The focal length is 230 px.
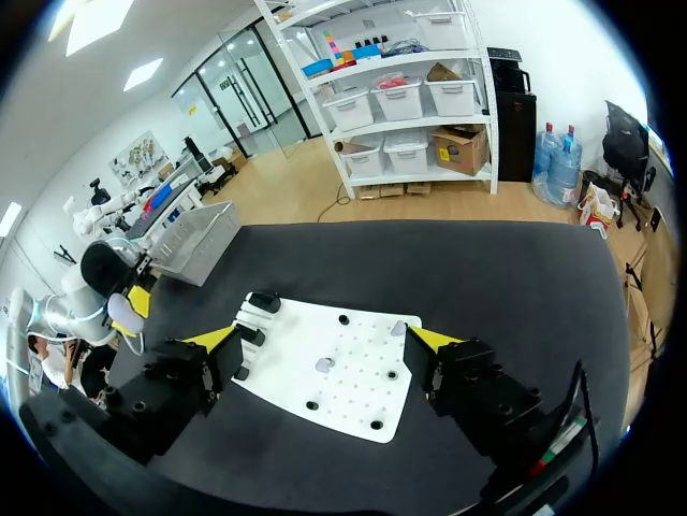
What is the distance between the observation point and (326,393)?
23.2 cm

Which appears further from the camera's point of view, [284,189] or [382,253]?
[284,189]

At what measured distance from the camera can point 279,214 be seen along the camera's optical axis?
2.09 m

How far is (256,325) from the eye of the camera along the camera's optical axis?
34.1 cm

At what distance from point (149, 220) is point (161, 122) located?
3607mm

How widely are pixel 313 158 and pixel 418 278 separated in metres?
2.74

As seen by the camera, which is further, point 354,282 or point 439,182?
point 439,182

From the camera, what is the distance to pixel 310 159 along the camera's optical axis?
108.05 inches

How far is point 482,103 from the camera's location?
107.0cm

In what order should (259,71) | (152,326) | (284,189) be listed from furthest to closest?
1. (259,71)
2. (284,189)
3. (152,326)

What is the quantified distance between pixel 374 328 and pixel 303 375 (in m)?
0.11

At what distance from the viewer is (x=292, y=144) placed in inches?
139.30

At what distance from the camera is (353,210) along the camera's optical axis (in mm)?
1721

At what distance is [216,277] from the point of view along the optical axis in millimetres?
484

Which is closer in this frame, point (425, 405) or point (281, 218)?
point (425, 405)

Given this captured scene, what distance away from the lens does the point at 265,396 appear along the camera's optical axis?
252 mm

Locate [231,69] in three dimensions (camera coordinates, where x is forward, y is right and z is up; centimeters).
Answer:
(267.9, -170.0, 311.5)

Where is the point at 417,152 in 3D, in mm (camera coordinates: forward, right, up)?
(1321, 570, 651)

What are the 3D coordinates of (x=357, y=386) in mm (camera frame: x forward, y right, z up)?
(227, 32, -156)

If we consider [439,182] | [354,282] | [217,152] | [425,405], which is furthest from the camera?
[217,152]

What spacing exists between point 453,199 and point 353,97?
95.5 cm

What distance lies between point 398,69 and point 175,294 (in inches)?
72.54

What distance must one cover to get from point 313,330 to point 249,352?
0.365 feet
